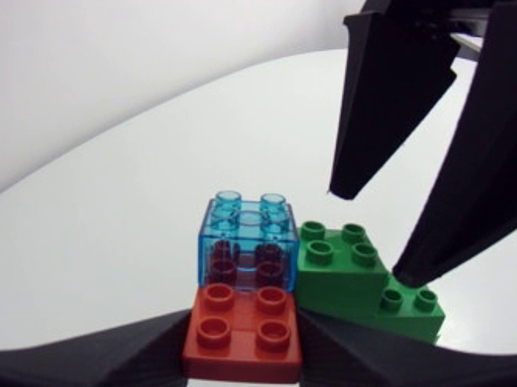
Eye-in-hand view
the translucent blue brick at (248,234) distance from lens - 11 cm
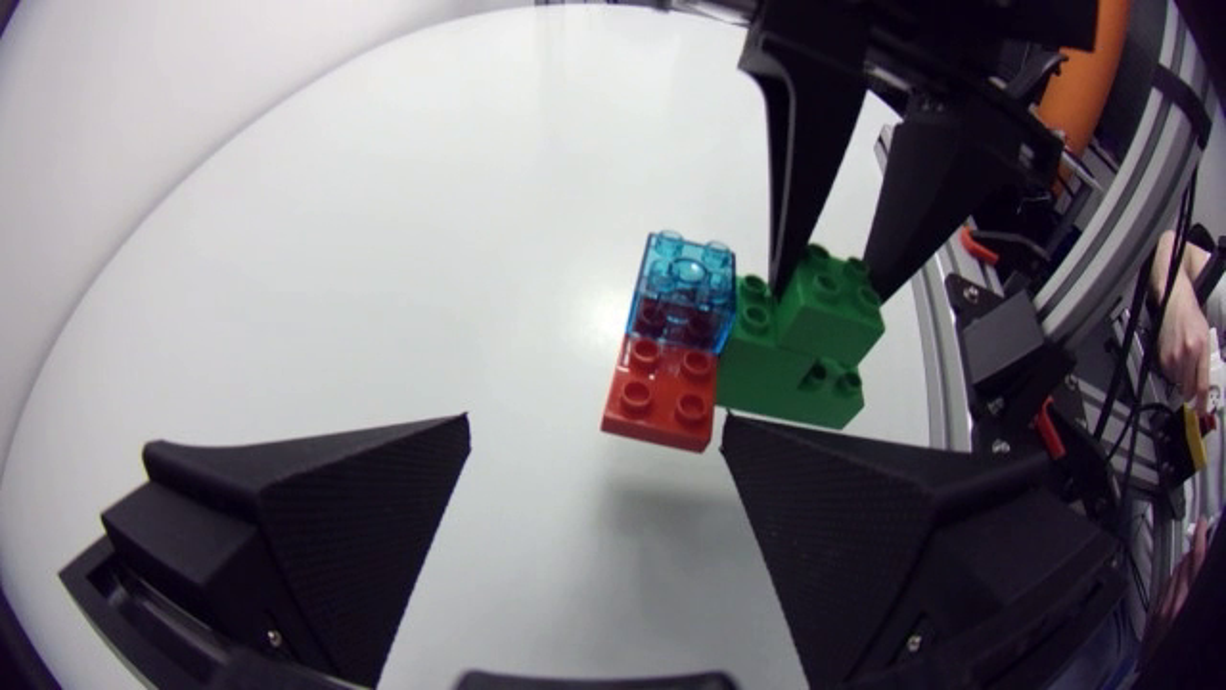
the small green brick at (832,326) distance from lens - 12 cm
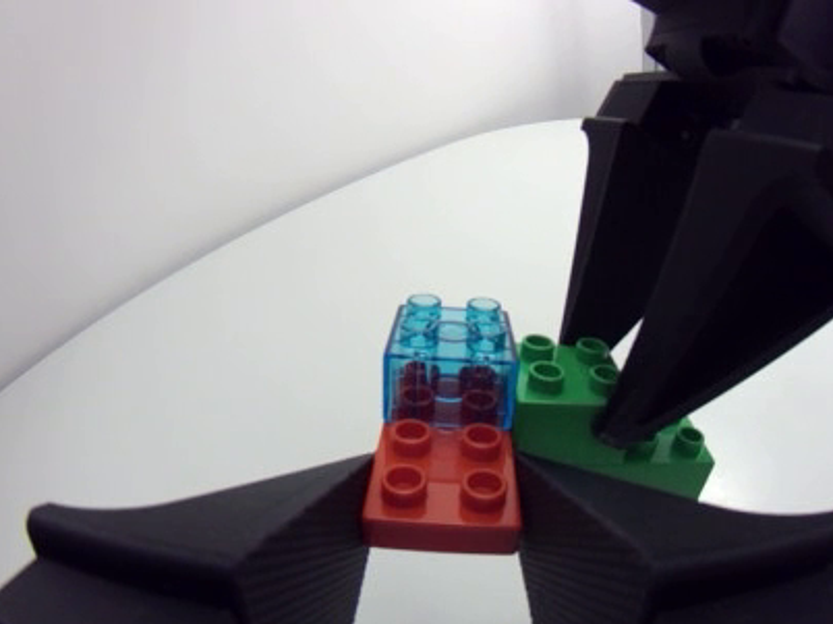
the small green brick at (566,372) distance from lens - 12 cm
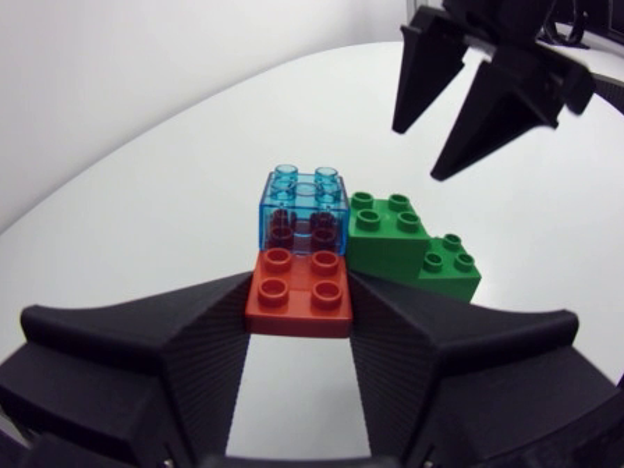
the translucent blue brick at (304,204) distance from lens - 11 cm
